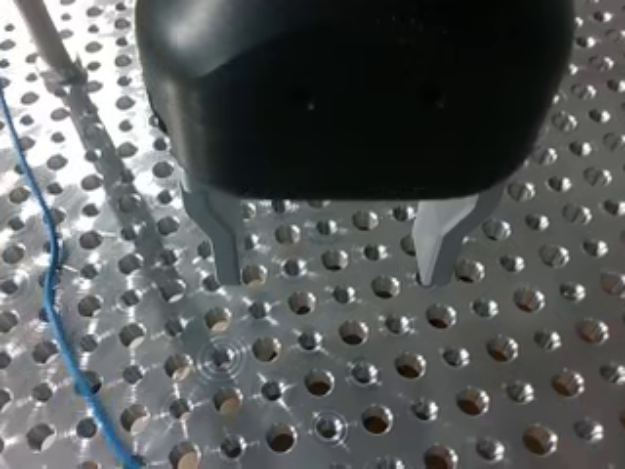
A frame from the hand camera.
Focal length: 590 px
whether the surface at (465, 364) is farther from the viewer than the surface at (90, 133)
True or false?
False
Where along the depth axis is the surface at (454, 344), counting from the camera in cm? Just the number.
18.6
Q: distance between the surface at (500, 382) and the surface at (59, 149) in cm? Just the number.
19.1
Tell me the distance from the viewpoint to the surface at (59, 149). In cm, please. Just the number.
24.4
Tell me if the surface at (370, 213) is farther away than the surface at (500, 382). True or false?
True
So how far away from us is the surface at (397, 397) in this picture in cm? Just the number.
17.7
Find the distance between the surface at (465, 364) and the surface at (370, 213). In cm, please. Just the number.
6.3
